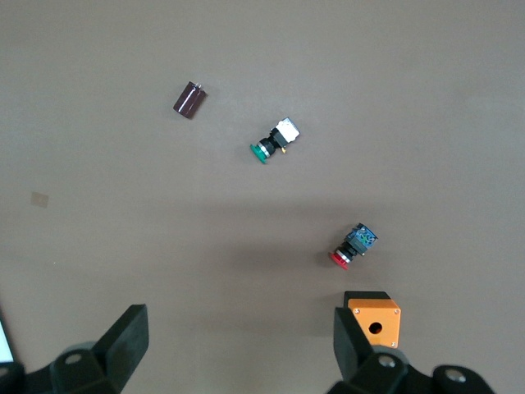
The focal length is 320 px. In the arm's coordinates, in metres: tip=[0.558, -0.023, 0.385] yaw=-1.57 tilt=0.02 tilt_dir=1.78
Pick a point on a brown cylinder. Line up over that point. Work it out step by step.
Brown cylinder: at (186, 106)
Where the gripper would land: (260, 206)
Offset right in the picture ≈ -0.115 m
Offset up in the picture ≈ 0.164 m
Picture right, in the arm's axes = (cos(yaw), sin(yaw)) = (cos(-1.57), sin(-1.57)) = (0.001, -1.000)
Picture up, in the arm's axes = (-sin(yaw), cos(yaw)) = (1.000, 0.001)
Move = offset right × picture right + offset up × picture up = -0.115 × (0.001, -1.000) + 0.164 × (1.000, 0.001) = (0.164, 0.115) m
Goal = tip + move = (0.558, -0.023) + (0.164, 0.115) = (0.722, 0.092) m
Distance to move = √(0.164² + 0.115²) = 0.200 m
Already lined up (within 0.02 m)? 0.200 ≥ 0.02, so no
